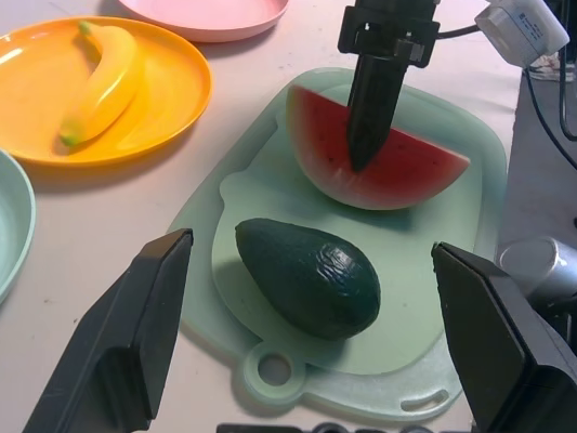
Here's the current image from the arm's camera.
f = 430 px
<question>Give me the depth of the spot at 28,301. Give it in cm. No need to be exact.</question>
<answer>25</answer>
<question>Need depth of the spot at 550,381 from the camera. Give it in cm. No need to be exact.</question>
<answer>8</answer>
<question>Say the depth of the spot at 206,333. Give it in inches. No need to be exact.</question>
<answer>10</answer>
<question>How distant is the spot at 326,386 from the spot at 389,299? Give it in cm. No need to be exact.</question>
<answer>7</answer>
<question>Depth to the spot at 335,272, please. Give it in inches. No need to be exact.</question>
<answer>9</answer>
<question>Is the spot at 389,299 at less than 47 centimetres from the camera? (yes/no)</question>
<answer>yes</answer>
